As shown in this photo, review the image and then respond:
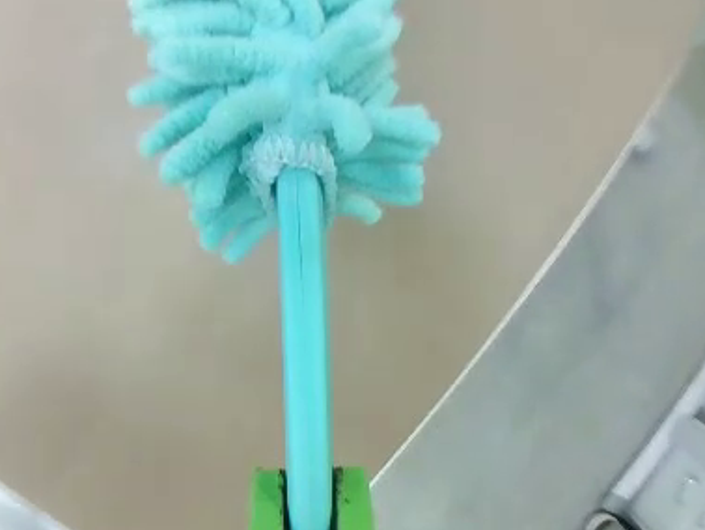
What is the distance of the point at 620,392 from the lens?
4.639 feet

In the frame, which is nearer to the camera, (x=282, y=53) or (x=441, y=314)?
(x=282, y=53)

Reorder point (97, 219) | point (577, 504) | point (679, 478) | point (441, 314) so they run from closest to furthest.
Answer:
point (97, 219), point (441, 314), point (679, 478), point (577, 504)

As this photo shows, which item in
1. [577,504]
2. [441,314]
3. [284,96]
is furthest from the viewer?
[577,504]

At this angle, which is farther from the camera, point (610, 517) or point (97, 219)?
point (610, 517)

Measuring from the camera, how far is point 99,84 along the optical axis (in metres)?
0.385

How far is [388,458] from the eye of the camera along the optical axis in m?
0.444

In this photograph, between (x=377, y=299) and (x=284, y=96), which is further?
(x=377, y=299)

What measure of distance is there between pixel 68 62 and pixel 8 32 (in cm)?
4.8

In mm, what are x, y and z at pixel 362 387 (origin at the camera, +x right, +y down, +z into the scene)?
(7, 79, 434)

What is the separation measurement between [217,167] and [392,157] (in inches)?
1.59

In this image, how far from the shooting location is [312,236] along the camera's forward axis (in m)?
0.138

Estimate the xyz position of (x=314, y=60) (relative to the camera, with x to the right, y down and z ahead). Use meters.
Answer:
(-0.008, -0.044, 0.141)

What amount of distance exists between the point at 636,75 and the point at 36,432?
1.571 ft

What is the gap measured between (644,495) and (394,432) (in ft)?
3.996

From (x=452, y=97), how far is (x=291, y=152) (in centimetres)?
29.7

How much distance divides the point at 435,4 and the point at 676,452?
1333 mm

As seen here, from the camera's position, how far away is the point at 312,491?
126mm

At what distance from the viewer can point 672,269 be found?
54.67 inches

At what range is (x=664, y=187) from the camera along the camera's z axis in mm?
1359

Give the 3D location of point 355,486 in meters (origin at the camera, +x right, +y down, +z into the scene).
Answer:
(0.001, 0.044, 0.130)

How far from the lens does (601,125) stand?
0.425m

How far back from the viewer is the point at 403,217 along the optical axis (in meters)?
0.419
